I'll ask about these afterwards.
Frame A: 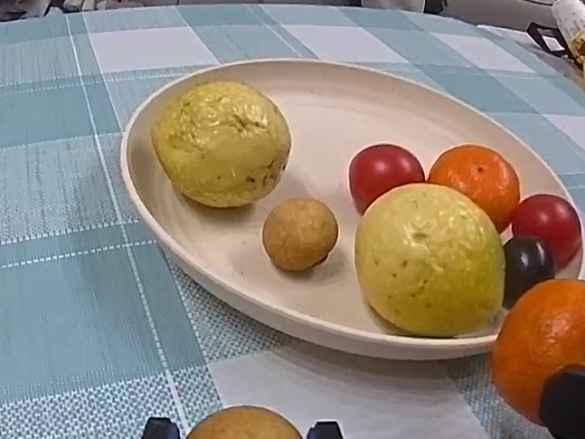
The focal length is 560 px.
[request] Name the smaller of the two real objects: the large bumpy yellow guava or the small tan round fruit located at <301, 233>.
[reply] The small tan round fruit.
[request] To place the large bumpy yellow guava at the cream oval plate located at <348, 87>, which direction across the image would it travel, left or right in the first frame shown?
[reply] Right.
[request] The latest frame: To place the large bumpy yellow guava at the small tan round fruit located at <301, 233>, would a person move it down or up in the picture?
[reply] Down.
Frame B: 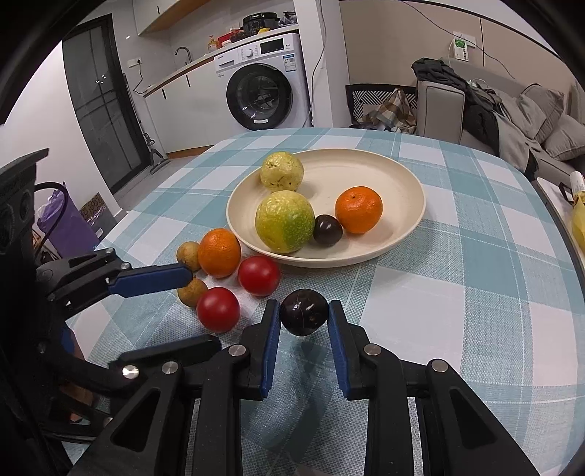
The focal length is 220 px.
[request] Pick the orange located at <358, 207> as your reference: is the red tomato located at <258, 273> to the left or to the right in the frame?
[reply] Left.
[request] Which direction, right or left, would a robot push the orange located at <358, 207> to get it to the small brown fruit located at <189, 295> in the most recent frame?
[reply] Left.
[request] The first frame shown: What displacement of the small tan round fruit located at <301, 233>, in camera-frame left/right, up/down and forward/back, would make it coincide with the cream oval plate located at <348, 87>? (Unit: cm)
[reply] Right 3.9cm, up 9.2cm, forward 10.2cm.
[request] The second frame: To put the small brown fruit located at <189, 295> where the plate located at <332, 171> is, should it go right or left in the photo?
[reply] Right.
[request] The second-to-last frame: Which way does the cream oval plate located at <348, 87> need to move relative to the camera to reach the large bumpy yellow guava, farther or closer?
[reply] Closer.
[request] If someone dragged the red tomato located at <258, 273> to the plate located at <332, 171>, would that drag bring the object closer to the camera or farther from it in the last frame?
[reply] Farther.
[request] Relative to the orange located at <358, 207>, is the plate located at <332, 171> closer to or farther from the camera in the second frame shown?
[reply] Farther.
